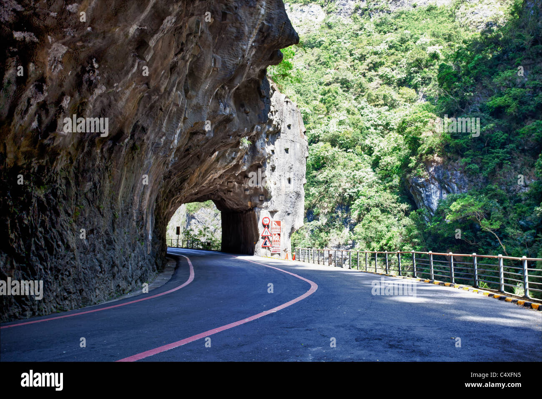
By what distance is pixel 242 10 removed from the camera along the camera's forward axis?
12.5 m

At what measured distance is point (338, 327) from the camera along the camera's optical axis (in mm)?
6633

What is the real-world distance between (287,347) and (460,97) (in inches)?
1812

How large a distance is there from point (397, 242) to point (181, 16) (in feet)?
113

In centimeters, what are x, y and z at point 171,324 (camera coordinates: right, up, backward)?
(-169, -210, -684)

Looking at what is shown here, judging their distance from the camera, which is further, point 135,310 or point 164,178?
point 164,178

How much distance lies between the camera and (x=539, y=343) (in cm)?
572

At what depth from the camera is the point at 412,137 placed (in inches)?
1737

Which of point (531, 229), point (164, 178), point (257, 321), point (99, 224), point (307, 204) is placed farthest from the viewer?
point (307, 204)

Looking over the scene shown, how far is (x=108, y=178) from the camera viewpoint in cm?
1101

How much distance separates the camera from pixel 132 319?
7371mm

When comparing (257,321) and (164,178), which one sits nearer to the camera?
(257,321)

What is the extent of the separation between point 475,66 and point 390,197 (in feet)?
56.0

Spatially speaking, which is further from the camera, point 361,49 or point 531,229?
point 361,49

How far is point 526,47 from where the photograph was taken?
138 feet

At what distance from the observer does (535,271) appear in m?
33.2

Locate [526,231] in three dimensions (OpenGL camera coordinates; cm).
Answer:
(1898, -240, -3005)

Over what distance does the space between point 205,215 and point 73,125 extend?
59329mm

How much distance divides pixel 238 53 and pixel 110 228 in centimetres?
710

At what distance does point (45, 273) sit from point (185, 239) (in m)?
47.3

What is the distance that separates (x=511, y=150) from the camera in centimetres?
3791

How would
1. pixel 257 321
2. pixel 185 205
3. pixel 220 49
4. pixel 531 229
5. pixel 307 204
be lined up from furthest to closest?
pixel 185 205 > pixel 307 204 > pixel 531 229 > pixel 220 49 > pixel 257 321
